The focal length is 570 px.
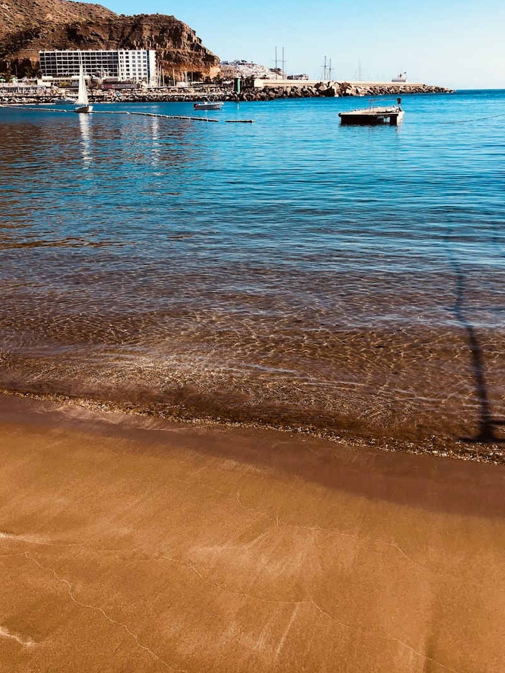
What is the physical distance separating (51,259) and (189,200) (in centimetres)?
880

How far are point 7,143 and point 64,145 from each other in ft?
15.8

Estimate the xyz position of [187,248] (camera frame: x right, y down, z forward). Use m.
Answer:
(-1.50, -2.02, 12.87)

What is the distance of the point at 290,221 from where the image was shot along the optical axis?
16.3 m

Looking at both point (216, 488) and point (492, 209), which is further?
point (492, 209)

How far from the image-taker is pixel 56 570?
11.6 feet

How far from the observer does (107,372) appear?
21.6ft

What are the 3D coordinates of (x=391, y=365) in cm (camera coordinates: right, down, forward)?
(167, 34, 696)

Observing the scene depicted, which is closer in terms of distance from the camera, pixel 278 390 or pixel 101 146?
pixel 278 390

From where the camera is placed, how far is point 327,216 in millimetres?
16888

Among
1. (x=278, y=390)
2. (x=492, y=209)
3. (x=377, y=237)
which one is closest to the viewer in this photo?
(x=278, y=390)

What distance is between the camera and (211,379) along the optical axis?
6.47 meters

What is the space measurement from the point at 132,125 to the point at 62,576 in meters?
70.4

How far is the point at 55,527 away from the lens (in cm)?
392

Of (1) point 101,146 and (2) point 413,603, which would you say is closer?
(2) point 413,603

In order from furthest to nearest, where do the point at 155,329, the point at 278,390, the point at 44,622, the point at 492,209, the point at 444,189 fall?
the point at 444,189, the point at 492,209, the point at 155,329, the point at 278,390, the point at 44,622

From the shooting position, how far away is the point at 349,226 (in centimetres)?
1548

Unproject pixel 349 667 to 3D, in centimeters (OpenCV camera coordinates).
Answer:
(50, 171, 304)

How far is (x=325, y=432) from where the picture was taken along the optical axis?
5.40 metres

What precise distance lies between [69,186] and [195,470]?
20.6 m

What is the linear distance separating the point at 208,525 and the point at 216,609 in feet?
2.43

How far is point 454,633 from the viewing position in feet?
10.7

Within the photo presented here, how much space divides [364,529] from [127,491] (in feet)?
5.80
